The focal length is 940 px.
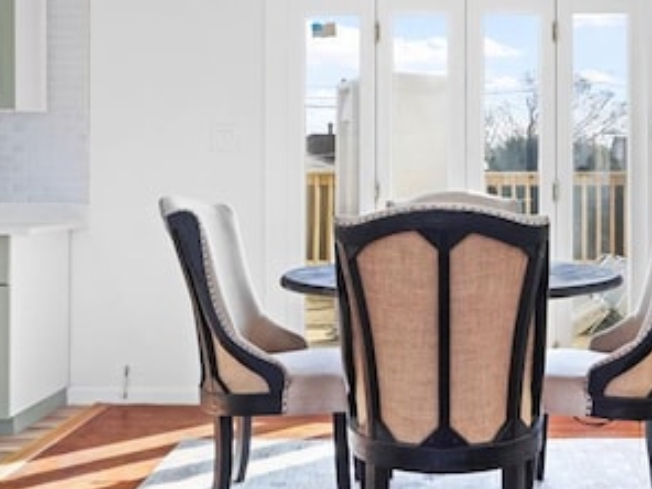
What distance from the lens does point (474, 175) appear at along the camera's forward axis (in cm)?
452

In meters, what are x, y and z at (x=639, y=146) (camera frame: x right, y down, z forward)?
(1.52, -0.47, 4.38)

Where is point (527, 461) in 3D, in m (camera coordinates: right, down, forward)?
(0.52, 0.55, 2.38)

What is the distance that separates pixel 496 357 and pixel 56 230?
288 cm

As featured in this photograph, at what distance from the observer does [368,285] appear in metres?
2.28

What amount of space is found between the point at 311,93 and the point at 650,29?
168 cm

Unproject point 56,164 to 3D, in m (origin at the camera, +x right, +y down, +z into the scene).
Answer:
(-1.32, -0.41, 4.82)

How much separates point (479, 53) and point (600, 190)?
2.92 ft

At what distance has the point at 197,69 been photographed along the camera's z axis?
469cm

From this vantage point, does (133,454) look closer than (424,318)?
No

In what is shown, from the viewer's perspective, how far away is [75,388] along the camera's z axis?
486 cm

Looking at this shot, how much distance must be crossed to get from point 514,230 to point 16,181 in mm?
3340

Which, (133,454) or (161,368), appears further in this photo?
(161,368)

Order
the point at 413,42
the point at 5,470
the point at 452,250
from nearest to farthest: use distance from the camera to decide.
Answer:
the point at 452,250 < the point at 5,470 < the point at 413,42

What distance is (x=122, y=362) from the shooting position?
15.8 feet

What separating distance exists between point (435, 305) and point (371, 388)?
0.96 ft

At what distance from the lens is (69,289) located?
483 centimetres

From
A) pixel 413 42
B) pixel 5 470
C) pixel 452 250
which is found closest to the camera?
pixel 452 250

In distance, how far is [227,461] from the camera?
2947 millimetres

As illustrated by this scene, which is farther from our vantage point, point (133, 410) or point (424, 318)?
point (133, 410)

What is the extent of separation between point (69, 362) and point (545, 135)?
2.59 metres

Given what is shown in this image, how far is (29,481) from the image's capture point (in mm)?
3573

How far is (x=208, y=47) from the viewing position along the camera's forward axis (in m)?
4.67
